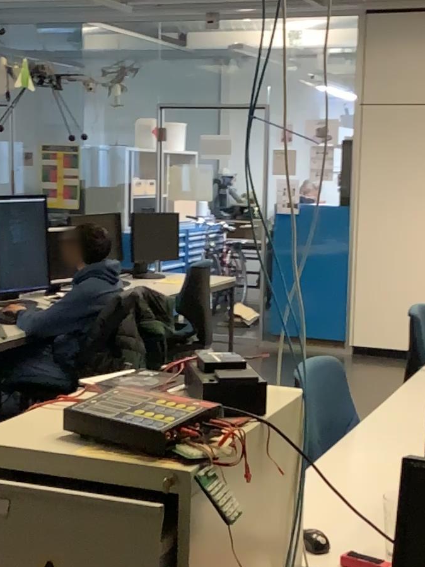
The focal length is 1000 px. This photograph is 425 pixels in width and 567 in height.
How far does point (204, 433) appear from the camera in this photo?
167 cm

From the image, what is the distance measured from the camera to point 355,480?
2.60m

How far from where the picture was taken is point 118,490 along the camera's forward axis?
1525 millimetres

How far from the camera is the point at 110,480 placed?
1.53m

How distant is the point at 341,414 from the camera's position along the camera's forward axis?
325 centimetres

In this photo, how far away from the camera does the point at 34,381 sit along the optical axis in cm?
454
